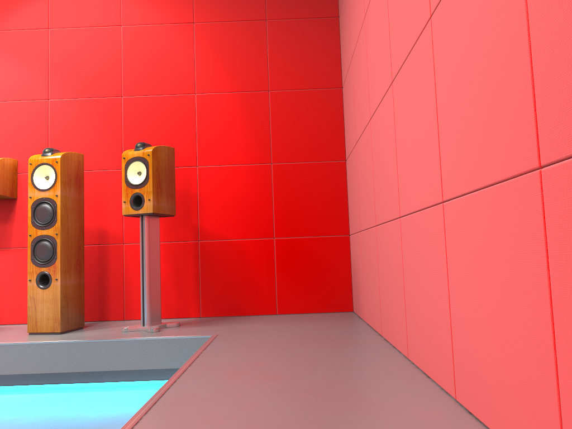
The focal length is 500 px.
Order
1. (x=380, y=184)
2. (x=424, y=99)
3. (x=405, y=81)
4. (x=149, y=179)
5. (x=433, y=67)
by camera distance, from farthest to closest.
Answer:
(x=149, y=179)
(x=380, y=184)
(x=405, y=81)
(x=424, y=99)
(x=433, y=67)

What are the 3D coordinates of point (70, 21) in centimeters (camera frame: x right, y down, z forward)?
(-148, -133, 341)

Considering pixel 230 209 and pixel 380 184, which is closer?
pixel 380 184

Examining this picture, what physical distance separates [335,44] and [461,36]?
2.40 meters

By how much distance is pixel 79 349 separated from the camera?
245 cm

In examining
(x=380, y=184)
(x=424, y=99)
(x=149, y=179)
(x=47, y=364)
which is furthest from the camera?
(x=149, y=179)

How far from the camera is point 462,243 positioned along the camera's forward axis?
1.15 meters

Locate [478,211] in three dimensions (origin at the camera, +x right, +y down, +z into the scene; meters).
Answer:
(0.41, -0.01, 1.04)

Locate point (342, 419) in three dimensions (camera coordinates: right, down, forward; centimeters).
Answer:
(13, 47, 114)

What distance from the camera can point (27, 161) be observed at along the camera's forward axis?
3.33 m

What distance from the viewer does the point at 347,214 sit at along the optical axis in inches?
129

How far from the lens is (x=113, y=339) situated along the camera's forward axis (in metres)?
2.45

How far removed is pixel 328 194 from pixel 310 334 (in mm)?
1168

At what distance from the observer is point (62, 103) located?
3.37 metres

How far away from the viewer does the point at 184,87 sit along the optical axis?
11.1 ft

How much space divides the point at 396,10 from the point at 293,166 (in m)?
1.68

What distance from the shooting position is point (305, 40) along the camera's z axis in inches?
133

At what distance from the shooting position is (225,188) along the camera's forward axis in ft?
10.9

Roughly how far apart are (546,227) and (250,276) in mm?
2594

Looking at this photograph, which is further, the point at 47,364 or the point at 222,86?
the point at 222,86

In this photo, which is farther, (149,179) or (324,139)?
(324,139)

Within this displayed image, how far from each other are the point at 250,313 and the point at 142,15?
2162 mm

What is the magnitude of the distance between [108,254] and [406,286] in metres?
2.23
